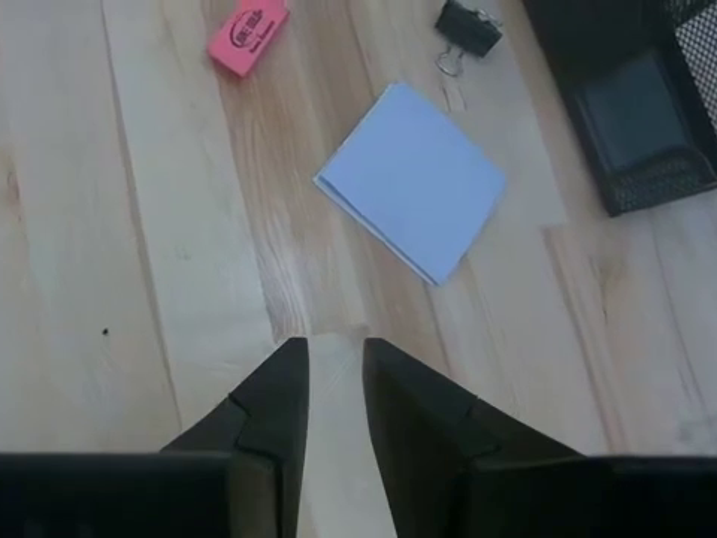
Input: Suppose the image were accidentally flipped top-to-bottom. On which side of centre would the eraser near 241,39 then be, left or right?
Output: left
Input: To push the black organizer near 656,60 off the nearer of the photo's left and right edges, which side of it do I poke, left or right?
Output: left
